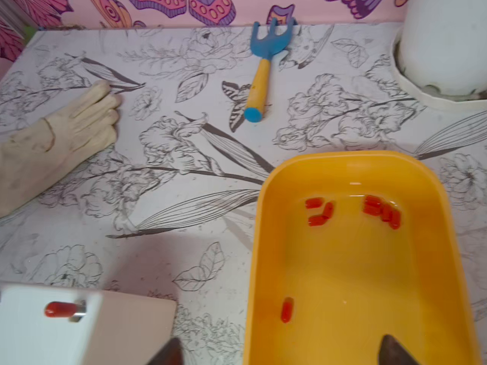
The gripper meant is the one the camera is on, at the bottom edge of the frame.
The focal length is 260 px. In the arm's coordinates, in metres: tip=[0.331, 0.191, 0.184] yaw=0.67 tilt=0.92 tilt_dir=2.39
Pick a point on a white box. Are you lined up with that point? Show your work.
White box: pixel (21, 358)
Where the gripper would land if it went straight down: (314, 344)
Gap right in the picture ≈ -0.195 m
Gap up in the picture ≈ -0.010 m
Picture right, in the arm's axes = (cos(yaw), sin(yaw)) = (cos(0.67), sin(0.67)) = (0.784, 0.621)
Picture up, in the arm's axes = (-sin(yaw), cos(yaw)) = (-0.621, 0.784)
Move = gap right × picture right + gap up × picture up = -0.195 × (0.784, 0.621) + (-0.010) × (-0.621, 0.784) = (-0.147, -0.129) m
Target = tip + move = (0.331, 0.191) + (-0.147, -0.129) = (0.184, 0.062) m
Length of the move = √((-0.147)² + (-0.129)²) = 0.196 m
Lined up (within 0.02 m)? 0.196 ≥ 0.02, so no
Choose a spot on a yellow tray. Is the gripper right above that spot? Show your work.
Yellow tray: pixel (347, 156)
Where the gripper would land if it went straight down: (314, 344)
Gap right in the picture ≈ 0.044 m
Gap up in the picture ≈ 0.151 m
Picture right, in the arm's axes = (cos(yaw), sin(yaw)) = (cos(0.67), sin(0.67)) = (0.784, 0.621)
Picture up, in the arm's axes = (-sin(yaw), cos(yaw)) = (-0.621, 0.784)
Move = gap right × picture right + gap up × picture up = 0.044 × (0.784, 0.621) + 0.151 × (-0.621, 0.784) = (-0.059, 0.146) m
Target = tip + move = (0.331, 0.191) + (-0.059, 0.146) = (0.272, 0.337) m
Length of the move = √((-0.059)² + 0.146²) = 0.157 m
Lined up (within 0.02 m)? 0.157 ≥ 0.02, so no
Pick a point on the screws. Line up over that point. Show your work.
Screws: pixel (62, 310)
Where the gripper would land if it went straight down: (314, 344)
Gap right in the picture ≈ -0.156 m
Gap up in the picture ≈ 0.018 m
Picture right, in the arm's axes = (cos(yaw), sin(yaw)) = (cos(0.67), sin(0.67)) = (0.784, 0.621)
Picture up, in the arm's axes = (-sin(yaw), cos(yaw)) = (-0.621, 0.784)
Move = gap right × picture right + gap up × picture up = -0.156 × (0.784, 0.621) + 0.018 × (-0.621, 0.784) = (-0.133, -0.083) m
Target = tip + move = (0.331, 0.191) + (-0.133, -0.083) = (0.198, 0.108) m
Length of the move = √((-0.133)² + (-0.083)²) = 0.157 m
Lined up before the move (within 0.02 m)? 0.157 ≥ 0.02, so no
